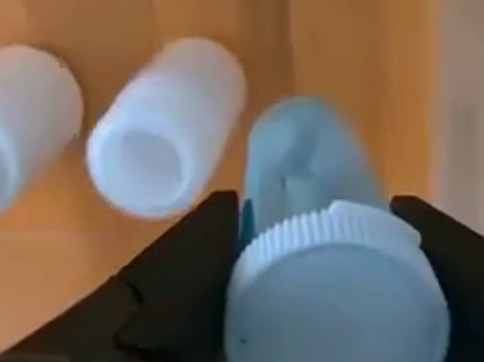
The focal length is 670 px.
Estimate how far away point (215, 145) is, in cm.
18.6
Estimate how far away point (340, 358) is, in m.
0.078
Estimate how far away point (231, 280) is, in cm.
8.0
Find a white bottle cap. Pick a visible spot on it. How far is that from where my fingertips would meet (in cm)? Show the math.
Where the fingertips would meet: pixel (324, 230), depth ~ 11.0 cm
White bottle cap: pixel (336, 313), depth ~ 7.7 cm
Forward = object depth - fingertip depth = 7.7 - 11.0 = -3.3 cm
Right of the fingertips ~ -0.2 cm
Down from the fingertips ~ 0.4 cm
Distance = sqrt(forward**2 + right**2 + down**2) = sqrt((-3.3)**2 + (-0.2)**2 + 0.4**2) = 3.3 cm
